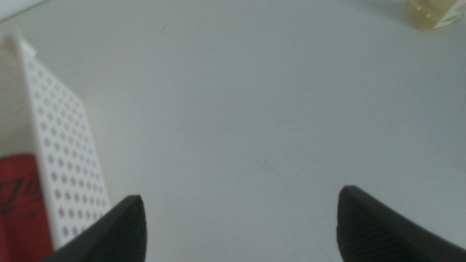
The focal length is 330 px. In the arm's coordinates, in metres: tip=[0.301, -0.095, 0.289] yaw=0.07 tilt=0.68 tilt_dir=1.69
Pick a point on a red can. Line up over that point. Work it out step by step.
Red can: at (25, 232)
Where the gripper would land: (250, 231)
Error right in the picture ≈ -0.228 m
Error up in the picture ≈ 0.004 m
Picture right, in the arm's axes = (cos(yaw), sin(yaw)) = (cos(0.07), sin(0.07)) = (0.998, 0.070)
Picture up, in the arm's axes = (-sin(yaw), cos(yaw)) = (-0.070, 0.998)
Move = error right · picture right + error up · picture up = -0.228 · (0.998, 0.070) + 0.004 · (-0.070, 0.998) = (-0.228, -0.012) m
New position = tip + move = (0.301, -0.095) + (-0.228, -0.012) = (0.073, -0.107) m
Length of the move = √((-0.228)² + (-0.012)²) = 0.228 m
Lined up already (within 0.02 m)? 0.228 ≥ 0.02, so no
